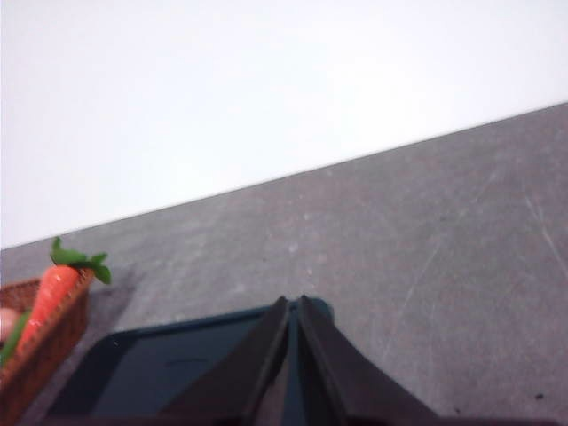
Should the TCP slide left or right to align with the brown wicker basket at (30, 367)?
left
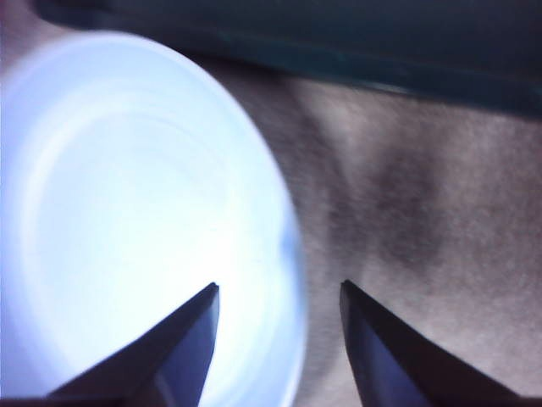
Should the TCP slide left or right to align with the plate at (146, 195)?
left
